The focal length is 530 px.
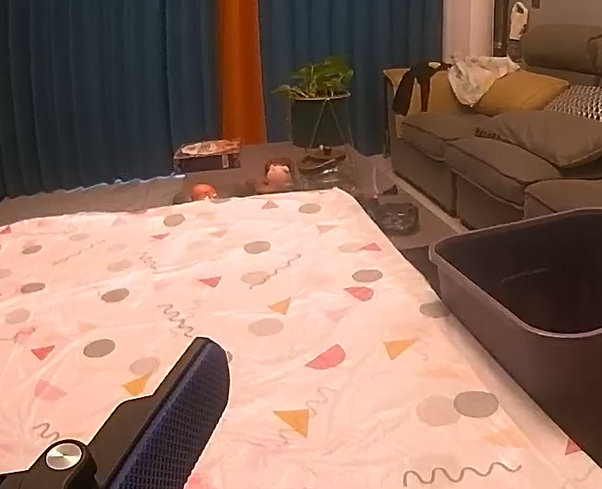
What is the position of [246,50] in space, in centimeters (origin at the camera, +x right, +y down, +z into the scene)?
(-38.6, -119.1, 317.9)

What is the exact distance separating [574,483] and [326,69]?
4.938 feet

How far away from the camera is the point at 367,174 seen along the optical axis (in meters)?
1.762

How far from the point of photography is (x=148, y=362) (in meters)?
0.439

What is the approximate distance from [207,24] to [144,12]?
0.421 meters

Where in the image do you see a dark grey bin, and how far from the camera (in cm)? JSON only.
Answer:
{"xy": [584, 298], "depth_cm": 53.8}

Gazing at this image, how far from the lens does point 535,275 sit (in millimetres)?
531

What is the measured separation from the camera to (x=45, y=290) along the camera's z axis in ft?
1.884

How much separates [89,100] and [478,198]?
8.143ft

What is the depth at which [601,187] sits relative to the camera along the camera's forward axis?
150.1 cm

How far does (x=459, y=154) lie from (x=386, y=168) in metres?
1.104

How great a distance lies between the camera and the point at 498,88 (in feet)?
8.165

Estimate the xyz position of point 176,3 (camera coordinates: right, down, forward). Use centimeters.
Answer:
(-85.2, -145.3, 303.1)

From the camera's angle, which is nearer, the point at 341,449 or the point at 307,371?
the point at 341,449

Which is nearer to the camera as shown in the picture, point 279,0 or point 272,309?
point 272,309

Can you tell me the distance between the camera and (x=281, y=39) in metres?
3.218

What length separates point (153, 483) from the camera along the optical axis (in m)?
0.084

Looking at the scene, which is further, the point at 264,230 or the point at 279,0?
the point at 279,0
